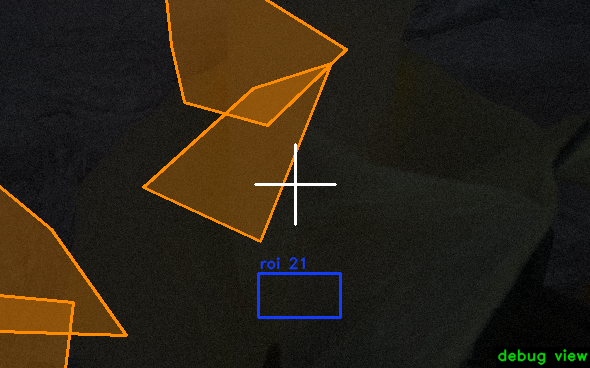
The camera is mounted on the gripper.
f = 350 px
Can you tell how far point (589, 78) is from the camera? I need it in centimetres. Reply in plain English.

The distance from the camera to point (589, 78) is 32.2 centimeters.

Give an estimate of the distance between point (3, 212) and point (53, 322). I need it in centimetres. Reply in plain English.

The 3D distance between point (3, 212) and point (53, 322) comes to 11.1 centimeters.

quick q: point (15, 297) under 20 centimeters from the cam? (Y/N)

N

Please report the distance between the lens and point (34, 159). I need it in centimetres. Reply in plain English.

The camera depth at point (34, 159) is 33.5 centimeters.

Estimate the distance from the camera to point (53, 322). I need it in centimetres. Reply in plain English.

Point (53, 322) lies at roughly 30.7 centimeters from the camera.

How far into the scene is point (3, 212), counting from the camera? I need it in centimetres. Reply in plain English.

Measured from the camera, point (3, 212) is 32.7 centimeters away.

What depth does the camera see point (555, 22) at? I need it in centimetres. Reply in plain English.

Along the camera's viewing axis, point (555, 22) is 33.3 centimeters out.

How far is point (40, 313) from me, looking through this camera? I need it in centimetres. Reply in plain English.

Point (40, 313) is at a depth of 30.9 centimeters.

